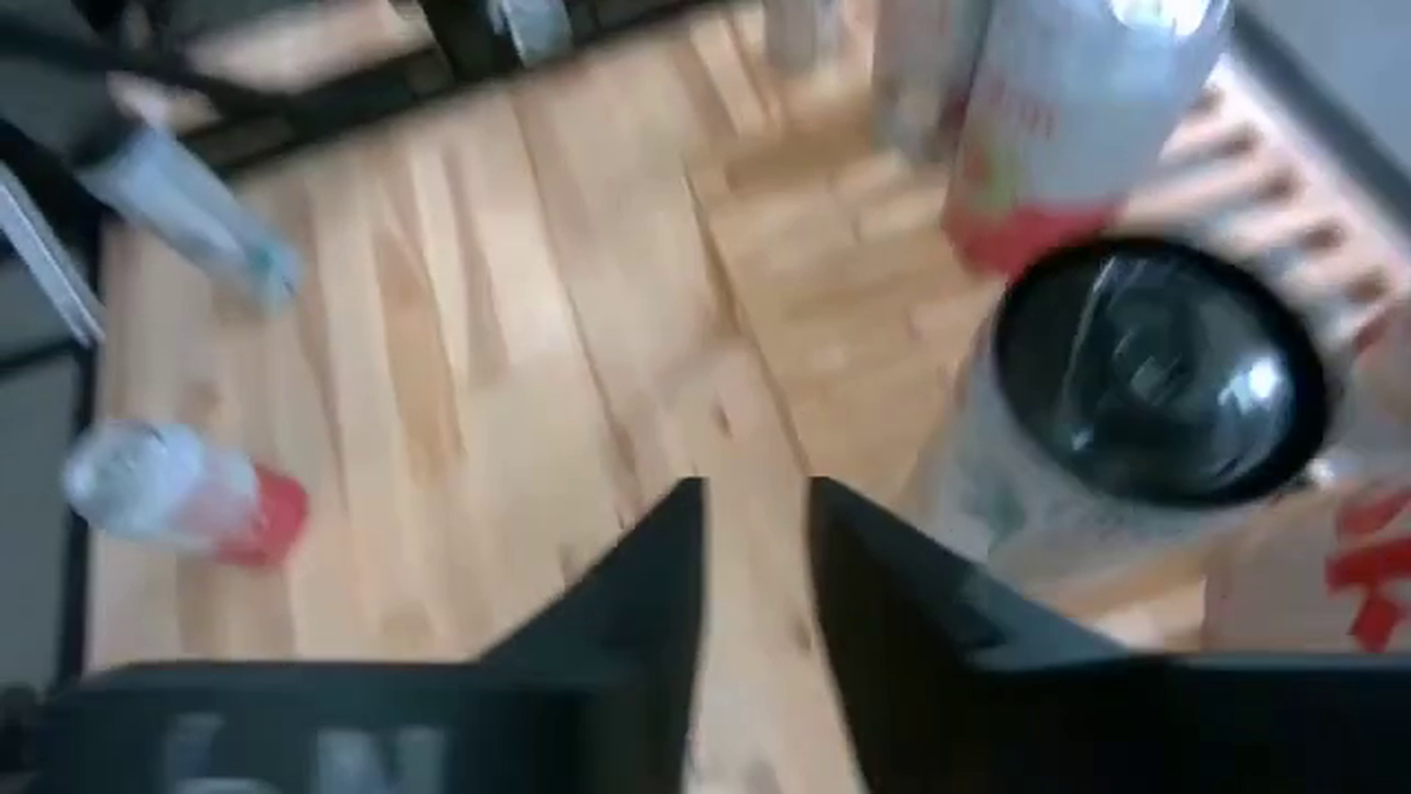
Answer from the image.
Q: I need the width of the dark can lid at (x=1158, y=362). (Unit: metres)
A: 0.055 m
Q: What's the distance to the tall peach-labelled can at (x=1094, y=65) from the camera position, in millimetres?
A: 198 mm
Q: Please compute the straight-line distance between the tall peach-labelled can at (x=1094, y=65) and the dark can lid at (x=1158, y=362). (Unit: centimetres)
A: 12.2 cm
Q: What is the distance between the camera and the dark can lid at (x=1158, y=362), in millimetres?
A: 119 mm
